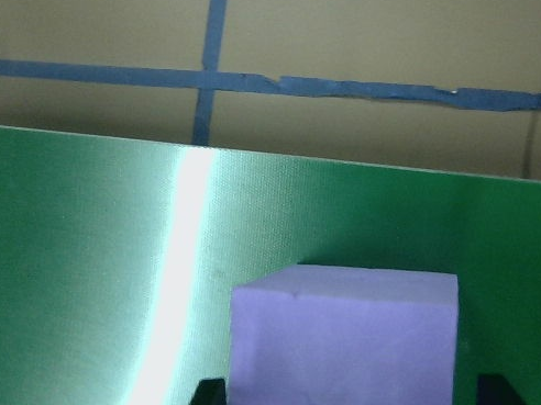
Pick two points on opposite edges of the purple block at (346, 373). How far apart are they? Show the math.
Physical span ≈ 5.9 cm
Edge pixels: (231, 368), (452, 378)
Apparent span = √((452 − 231)² + (378 − 368)²) = 221 px
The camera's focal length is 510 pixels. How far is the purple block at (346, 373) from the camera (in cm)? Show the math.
Distance from the camera = focal length × physical span ÷ apparent span = 510 × 5.9 ÷ 221 = 13.6 cm
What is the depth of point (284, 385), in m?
0.14
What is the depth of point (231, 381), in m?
0.14
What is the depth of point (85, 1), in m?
0.30
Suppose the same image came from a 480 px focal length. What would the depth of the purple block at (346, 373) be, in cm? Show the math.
Distance from the camera = focal length × physical span ÷ apparent span = 480 × 5.9 ÷ 221 = 12.8 cm
